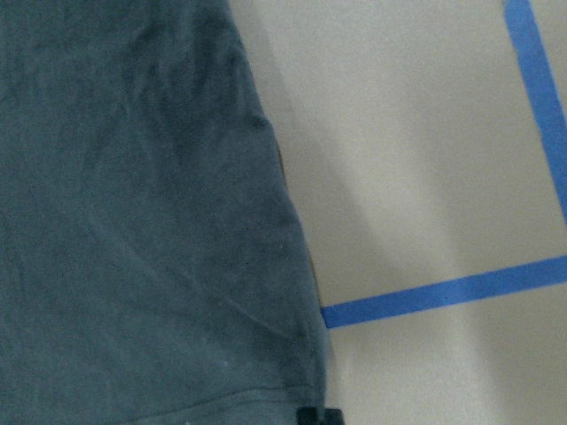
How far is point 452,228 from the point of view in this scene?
0.164 meters

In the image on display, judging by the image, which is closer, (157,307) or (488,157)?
(488,157)

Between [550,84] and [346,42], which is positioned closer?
[550,84]

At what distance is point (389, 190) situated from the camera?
0.560ft

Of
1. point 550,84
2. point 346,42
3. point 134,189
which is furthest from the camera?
point 134,189

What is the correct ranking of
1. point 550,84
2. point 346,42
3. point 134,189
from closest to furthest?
point 550,84
point 346,42
point 134,189

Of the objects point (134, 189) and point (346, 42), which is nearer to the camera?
point (346, 42)

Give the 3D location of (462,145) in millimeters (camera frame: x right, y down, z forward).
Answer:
(71, -26, 163)

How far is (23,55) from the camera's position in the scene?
21.8 cm

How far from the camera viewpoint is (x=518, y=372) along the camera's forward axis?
15.8cm

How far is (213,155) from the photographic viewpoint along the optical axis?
0.616ft

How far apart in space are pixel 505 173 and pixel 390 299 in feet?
0.221

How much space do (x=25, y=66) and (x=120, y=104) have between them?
65 mm

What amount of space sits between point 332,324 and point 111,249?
0.113 metres

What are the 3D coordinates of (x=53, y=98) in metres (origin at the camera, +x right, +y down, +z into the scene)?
(-0.120, -0.059, 0.212)

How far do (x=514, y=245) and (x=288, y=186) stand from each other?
0.307 feet

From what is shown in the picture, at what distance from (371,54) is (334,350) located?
0.127 metres

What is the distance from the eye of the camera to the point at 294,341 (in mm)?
173

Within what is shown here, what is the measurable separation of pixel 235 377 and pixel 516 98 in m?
0.163

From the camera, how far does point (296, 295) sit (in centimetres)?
17.4

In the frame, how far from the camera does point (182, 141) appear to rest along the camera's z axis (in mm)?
192

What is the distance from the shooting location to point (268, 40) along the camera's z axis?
0.605 ft

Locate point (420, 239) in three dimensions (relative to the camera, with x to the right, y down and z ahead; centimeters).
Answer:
(5.5, 1.2, 16.7)
